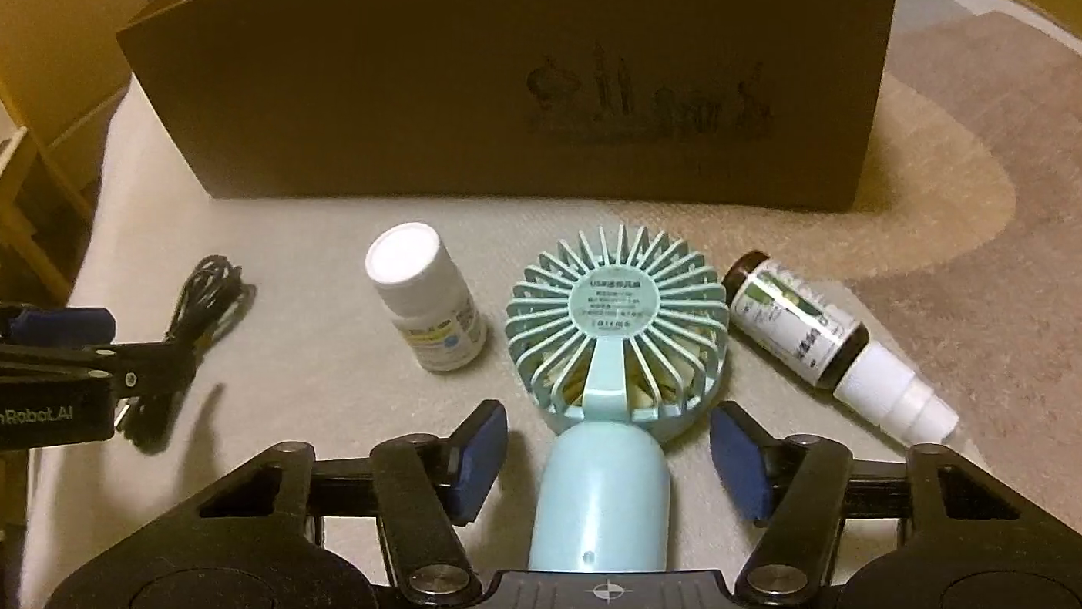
From the camera's view, can you rule out the small white plastic pill bottle located at <425, 297> being to the left of the pale blue plastic handheld fan? no
If the image were rotated by 180 degrees, would the small white plastic pill bottle located at <425, 297> lie to the right or left of the white nozzle? right
Sliding the pale blue plastic handheld fan straight sideways in the image until it meets the white nozzle, which direction would it travel: right or left? right
